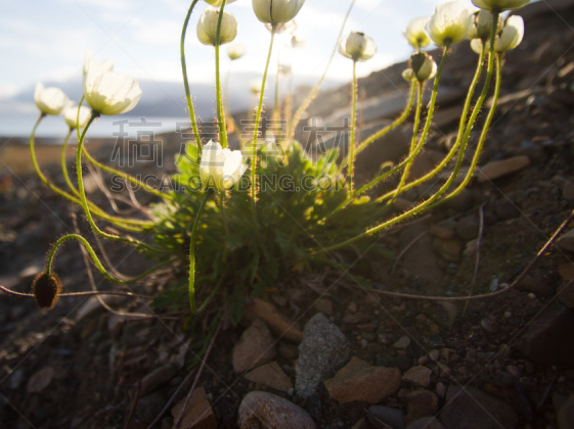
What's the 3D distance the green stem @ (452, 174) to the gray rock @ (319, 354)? 10.4 centimeters.
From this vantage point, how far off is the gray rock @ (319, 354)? 22.2 centimeters.
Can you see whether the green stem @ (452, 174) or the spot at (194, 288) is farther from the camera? The spot at (194, 288).
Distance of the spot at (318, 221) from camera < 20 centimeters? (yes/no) No.
